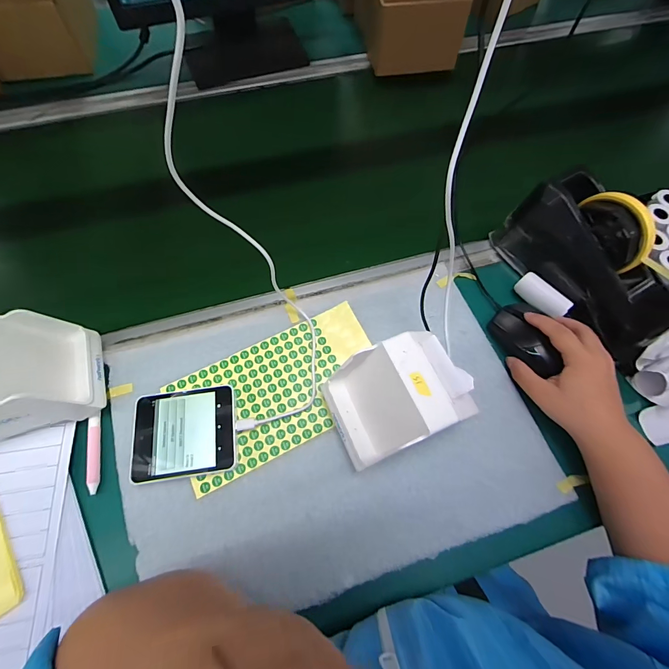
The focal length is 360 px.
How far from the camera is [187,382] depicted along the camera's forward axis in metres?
0.38

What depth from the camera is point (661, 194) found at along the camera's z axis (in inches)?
17.04

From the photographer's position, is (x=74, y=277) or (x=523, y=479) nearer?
(x=523, y=479)

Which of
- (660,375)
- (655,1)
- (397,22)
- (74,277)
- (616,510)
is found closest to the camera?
(616,510)

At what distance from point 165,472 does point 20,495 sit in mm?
135

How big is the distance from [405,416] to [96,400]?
0.30m

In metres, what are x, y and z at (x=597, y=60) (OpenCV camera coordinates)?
(0.628, -0.655, 0.848)

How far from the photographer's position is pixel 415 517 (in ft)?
1.09

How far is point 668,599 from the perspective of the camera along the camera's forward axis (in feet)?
0.88

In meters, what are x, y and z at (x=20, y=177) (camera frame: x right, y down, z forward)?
(-0.516, -0.259, 0.584)

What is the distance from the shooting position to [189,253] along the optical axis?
0.72 meters

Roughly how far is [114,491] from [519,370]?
42.6 centimetres

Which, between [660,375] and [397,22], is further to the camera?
[397,22]

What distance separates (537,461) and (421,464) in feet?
0.39

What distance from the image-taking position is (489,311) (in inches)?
16.70

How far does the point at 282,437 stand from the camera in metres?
0.36

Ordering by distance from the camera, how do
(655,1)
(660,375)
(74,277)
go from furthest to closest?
(655,1) > (74,277) > (660,375)

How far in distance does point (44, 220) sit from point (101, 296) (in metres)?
0.15

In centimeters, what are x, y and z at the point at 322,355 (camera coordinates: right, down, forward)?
(-1.4, 2.4, 39.9)

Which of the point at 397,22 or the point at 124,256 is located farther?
the point at 124,256

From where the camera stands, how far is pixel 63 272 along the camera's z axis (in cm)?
63.1

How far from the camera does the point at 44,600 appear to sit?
295 millimetres

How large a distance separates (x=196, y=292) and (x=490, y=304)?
1.864ft
